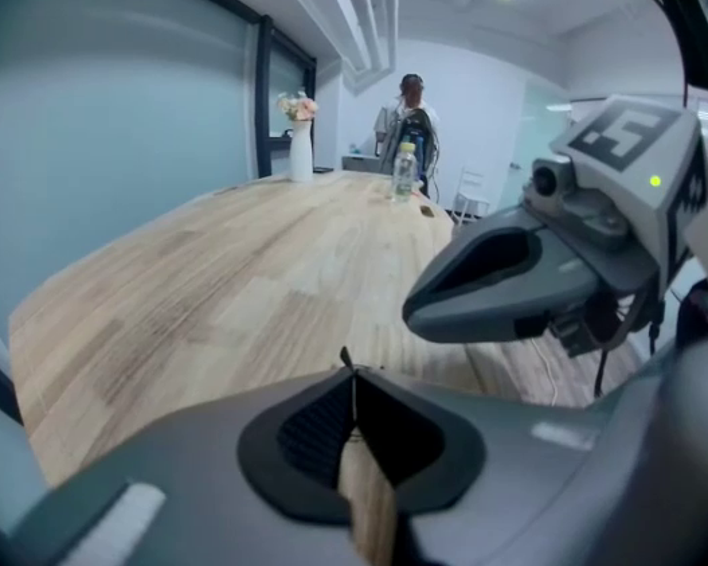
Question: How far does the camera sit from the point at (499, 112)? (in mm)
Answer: approx. 2137 mm

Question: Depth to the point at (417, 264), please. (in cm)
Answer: approx. 30.5 cm

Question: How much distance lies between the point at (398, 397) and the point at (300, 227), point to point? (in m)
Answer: approx. 0.357 m

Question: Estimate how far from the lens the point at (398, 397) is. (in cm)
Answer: approx. 7.7 cm

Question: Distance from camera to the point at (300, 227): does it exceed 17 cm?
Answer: yes

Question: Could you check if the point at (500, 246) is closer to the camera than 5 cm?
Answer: no

